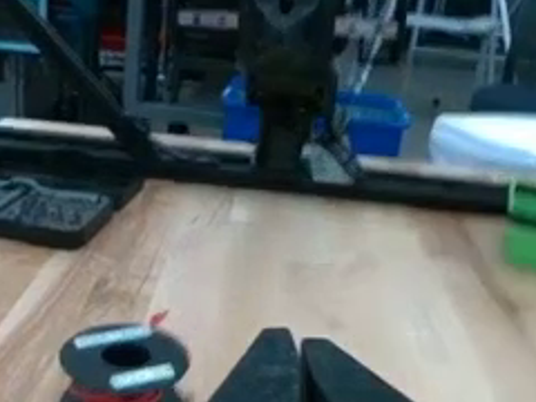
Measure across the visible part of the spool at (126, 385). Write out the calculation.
True size ≈ 4.9 cm
Edge pixels: (72, 385), (173, 385)
Apparent size = 173 − 72 = 101 px
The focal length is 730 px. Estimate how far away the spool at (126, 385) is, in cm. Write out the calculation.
Distance = focal length × true size ÷ apparent size = 730 × 4.9 ÷ 101 = 35.4 cm
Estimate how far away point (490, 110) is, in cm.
270.3
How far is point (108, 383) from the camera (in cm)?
35.1
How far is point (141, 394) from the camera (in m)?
0.358
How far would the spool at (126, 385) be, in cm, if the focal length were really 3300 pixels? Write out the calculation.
Distance = focal length × true size ÷ apparent size = 3300 × 4.9 ÷ 101 = 160.1 cm
